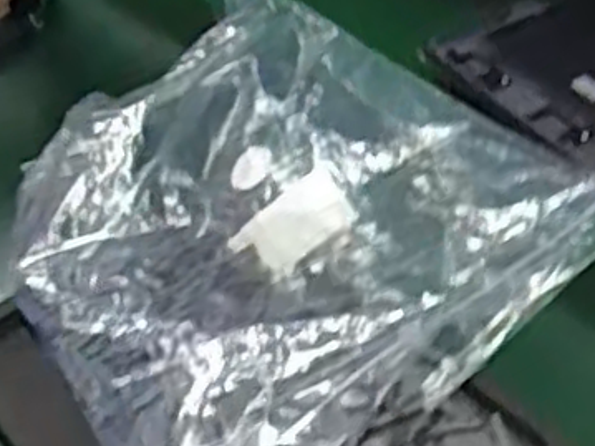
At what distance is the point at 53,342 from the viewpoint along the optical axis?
46.5 centimetres

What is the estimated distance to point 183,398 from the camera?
413 mm

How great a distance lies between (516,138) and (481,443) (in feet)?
0.49

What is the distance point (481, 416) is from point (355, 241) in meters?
0.10

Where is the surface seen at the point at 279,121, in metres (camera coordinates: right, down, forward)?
(-0.009, -0.051, 0.536)

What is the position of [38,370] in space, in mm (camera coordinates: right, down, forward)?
(-111, 63, 470)

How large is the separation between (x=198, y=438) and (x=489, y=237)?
0.14 metres

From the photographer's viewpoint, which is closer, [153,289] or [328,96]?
[153,289]

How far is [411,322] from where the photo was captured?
42.3 centimetres

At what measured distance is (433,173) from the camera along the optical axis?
1.585 ft

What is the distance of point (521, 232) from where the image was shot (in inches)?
17.14

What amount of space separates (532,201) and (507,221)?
0.046 ft

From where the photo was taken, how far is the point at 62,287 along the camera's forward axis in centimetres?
48.5

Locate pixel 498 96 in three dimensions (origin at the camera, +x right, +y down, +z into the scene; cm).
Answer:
(10.7, -6.7, 56.2)

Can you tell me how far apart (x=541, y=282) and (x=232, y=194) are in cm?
17.4

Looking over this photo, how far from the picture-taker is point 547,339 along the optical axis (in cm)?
41.9

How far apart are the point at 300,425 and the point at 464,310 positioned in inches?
3.15

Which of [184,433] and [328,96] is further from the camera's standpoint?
[328,96]

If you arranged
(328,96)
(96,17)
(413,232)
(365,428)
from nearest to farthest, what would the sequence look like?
(365,428)
(413,232)
(328,96)
(96,17)

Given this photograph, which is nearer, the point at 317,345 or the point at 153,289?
the point at 317,345

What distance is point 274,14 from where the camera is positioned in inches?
23.54

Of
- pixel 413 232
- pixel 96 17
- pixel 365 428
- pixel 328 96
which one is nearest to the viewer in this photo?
pixel 365 428

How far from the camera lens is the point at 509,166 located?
1.546 ft
